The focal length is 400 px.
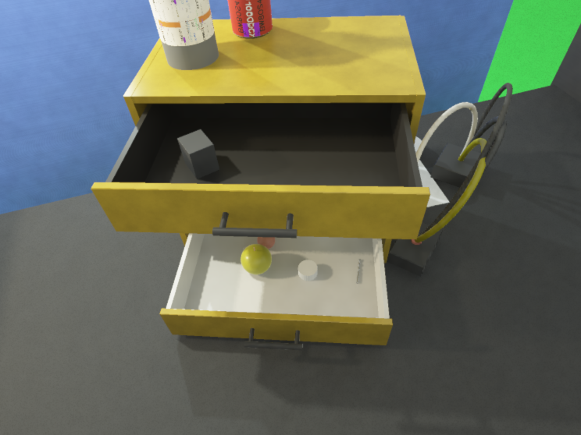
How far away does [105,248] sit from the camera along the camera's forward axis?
3.120 feet

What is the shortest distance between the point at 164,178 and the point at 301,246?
0.381 metres

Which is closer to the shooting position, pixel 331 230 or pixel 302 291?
pixel 331 230

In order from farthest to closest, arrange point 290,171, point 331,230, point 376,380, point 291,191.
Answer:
point 376,380 → point 290,171 → point 331,230 → point 291,191

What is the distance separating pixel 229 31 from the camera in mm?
742

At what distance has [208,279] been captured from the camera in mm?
858

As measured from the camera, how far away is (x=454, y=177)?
1.013m

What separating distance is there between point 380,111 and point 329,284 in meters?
0.362

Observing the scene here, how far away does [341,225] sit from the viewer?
51.4 cm

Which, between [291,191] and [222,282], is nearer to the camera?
[291,191]

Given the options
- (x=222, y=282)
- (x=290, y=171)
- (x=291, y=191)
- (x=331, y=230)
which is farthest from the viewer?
(x=222, y=282)

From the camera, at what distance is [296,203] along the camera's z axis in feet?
1.606

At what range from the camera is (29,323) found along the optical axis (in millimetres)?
825

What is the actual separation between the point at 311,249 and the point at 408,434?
406 mm

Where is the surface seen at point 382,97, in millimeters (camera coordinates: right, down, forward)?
(133, -174, 580)

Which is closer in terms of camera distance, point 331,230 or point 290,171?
point 331,230

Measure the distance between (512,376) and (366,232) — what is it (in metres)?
0.442

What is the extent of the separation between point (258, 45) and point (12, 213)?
32.19 inches

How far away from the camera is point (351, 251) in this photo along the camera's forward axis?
89.0cm

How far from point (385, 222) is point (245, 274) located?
17.14 inches

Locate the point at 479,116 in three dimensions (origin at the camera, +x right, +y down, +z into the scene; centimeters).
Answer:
(57.8, -31.0, 122.7)

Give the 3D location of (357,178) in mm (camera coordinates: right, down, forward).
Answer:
(101, -59, 605)

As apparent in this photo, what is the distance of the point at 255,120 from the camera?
0.719 m
